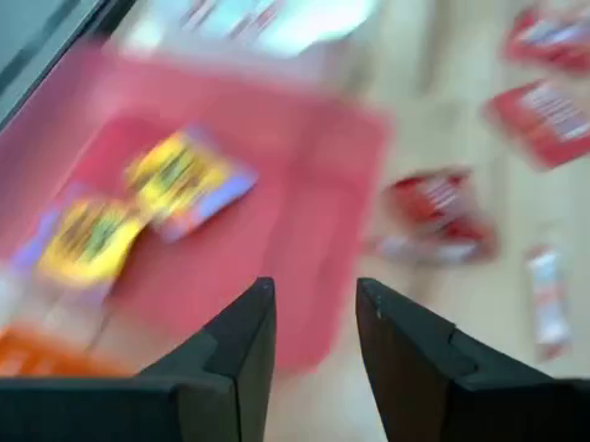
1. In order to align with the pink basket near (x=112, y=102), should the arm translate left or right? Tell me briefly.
Should be left.
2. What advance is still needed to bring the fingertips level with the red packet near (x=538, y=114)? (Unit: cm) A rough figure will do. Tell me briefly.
27 centimetres.
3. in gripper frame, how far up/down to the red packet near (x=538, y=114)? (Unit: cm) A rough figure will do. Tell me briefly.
Move 3 centimetres up.
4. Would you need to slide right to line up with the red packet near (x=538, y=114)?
yes
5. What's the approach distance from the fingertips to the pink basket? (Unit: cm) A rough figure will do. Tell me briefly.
About 27 centimetres, forward only.
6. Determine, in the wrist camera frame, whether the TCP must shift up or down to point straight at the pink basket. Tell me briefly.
Direction: up.
